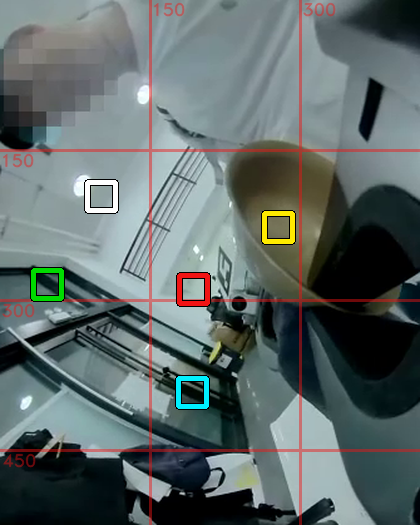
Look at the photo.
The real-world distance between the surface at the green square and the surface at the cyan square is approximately 11 ft.
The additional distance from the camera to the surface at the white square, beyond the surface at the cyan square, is 9 ft.
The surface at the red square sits 16 ft from the camera.
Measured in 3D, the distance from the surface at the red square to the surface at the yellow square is 16 ft.
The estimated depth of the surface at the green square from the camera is 10 ft.
